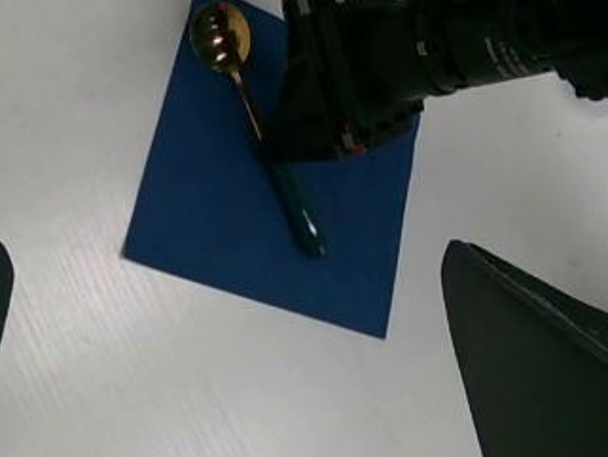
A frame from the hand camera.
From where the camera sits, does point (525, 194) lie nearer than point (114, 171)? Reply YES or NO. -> NO
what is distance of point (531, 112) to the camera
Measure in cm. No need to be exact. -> Looking through the camera, point (531, 112) is about 65 cm away.
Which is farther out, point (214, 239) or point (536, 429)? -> Depth comparison of point (214, 239) and point (536, 429): the farther is point (214, 239).
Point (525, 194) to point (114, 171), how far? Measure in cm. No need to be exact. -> The distance from point (525, 194) to point (114, 171) is 35 cm.
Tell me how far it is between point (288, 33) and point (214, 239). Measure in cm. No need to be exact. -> Straight-line distance, point (288, 33) to point (214, 239): 14 cm.
